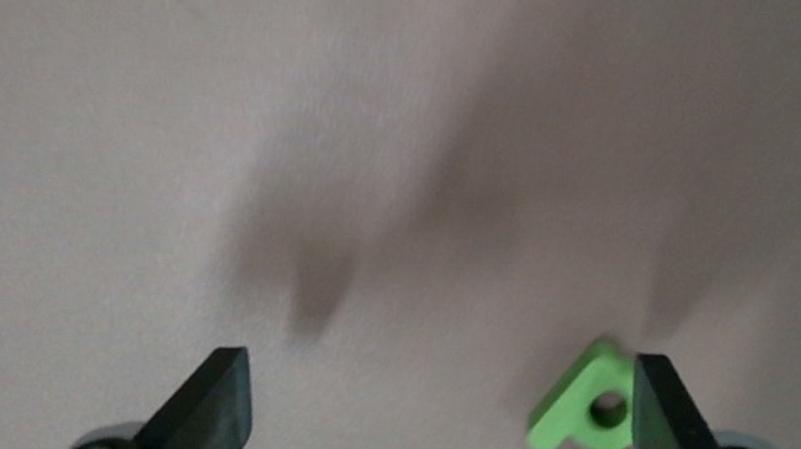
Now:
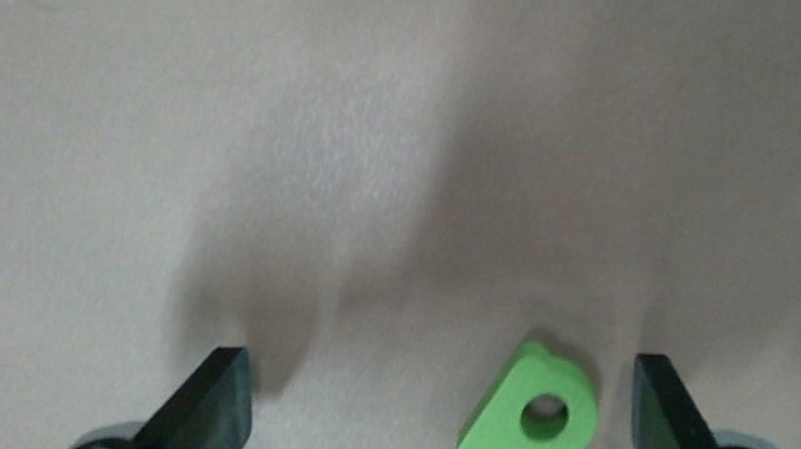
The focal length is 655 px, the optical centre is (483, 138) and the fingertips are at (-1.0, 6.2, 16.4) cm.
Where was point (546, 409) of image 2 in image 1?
[608, 403]
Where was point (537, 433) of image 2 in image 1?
[599, 422]
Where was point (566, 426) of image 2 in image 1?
[625, 419]
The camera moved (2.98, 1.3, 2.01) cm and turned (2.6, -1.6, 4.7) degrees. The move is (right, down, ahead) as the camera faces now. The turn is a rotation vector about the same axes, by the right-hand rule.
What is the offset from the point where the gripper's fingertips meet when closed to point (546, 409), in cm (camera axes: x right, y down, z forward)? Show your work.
In image 1: (608, 403)
Lens distortion: small
Corrected for the turn = (608, 403) rotated by (-2.6, 1.6, -4.7) degrees = (653, 428)
Shift in x = 653 - 546 = 107 px
Pixels from centre = 653 - 483 = 170 px
Depth = (focal length * move right - pixels from centre * move ahead) / shift = (655 * 2.98 - 170 * 2.01) / 107 = (1951.9 - 341.7) / 107 = 1610.2 / 107 = 15.0 cm
Right of the camera = (x - centre x) * depth / focal length = (546 - 483) * 15.0 / 655 = 1.4 cm
Down from the camera = (y - centre y) * depth / focal length = (409 - 138) * 15.0 / 655 = 6.2 cm
From the fingertips = (right, down, depth) - fingertips = (1.4, 6.2, 15.0) - (-1.0, 6.2, 16.4) = (2.4, 0.0, -1.4) cm
Between the fingers? maybe
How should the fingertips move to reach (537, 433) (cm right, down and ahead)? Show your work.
In image 1: (599, 422)
Lens distortion: small
Corrected for the turn = (599, 422) rotated by (-2.6, 1.6, -4.7) degrees = (645, 448)
Shift in x = 645 - 537 = 108 px
Pixels from centre = 645 - 483 = 162 px
Depth = (focal length * move right - pixels from centre * move ahead) / shift = (655 * 2.98 - 162 * 2.01) / 108 = (1951.9 - 325.62) / 108 = 1626.28 / 108 = 15.1 cm
Right of the camera = (x - centre x) * depth / focal length = (537 - 483) * 15.1 / 655 = 1.2 cm
Down from the camera = (y - centre y) * depth / focal length = (433 - 138) * 15.1 / 655 = 6.8 cm
From the fingertips = (right, down, depth) - fingertips = (1.2, 6.8, 15.1) - (-1.0, 6.2, 16.4) = (2.2, 0.6, -1.3) cm
Between the fingers? maybe
